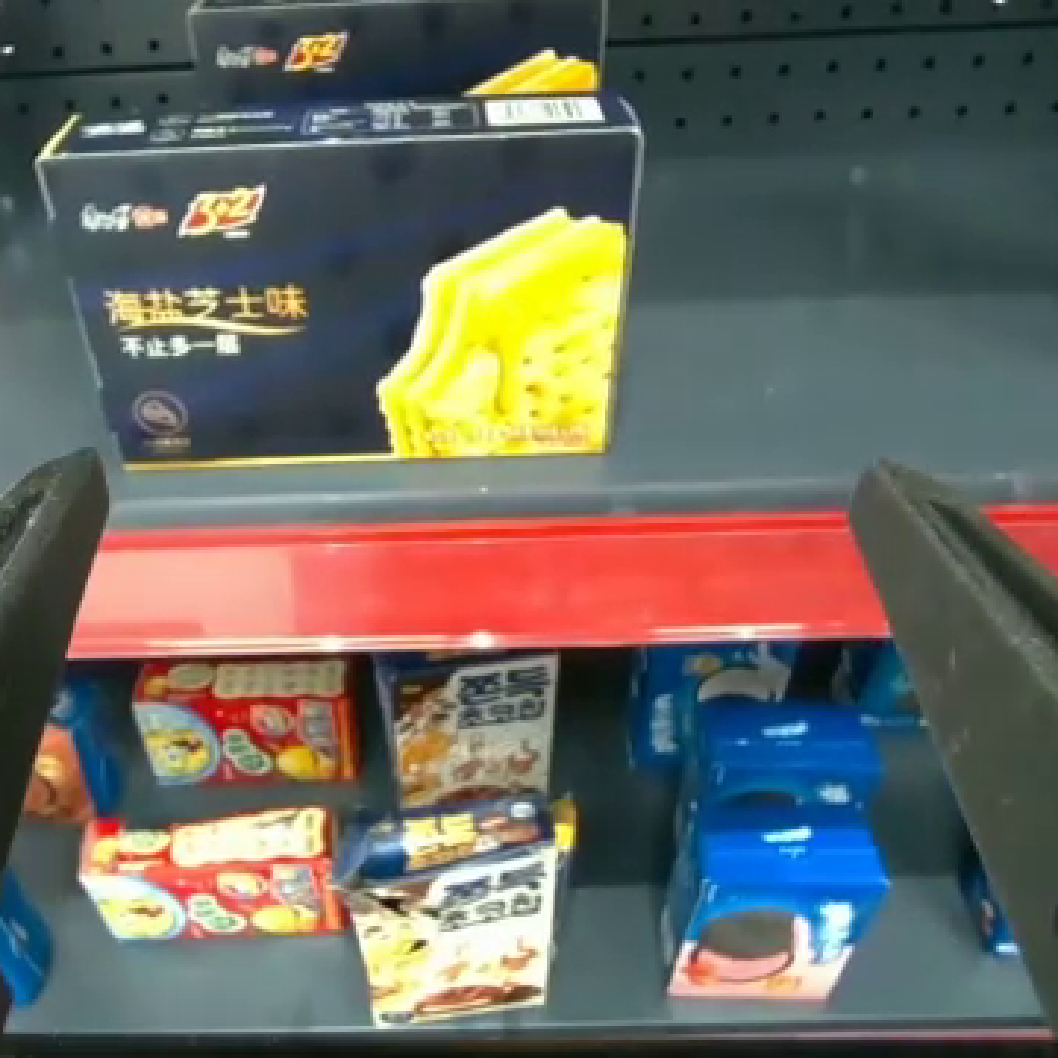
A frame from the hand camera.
Looking at this picture, how long is the dark blue cracker box? [m] -> That's around 0.156 m.
open gripper how much for the dark blue cracker box? [m] -> 0.104 m or so.
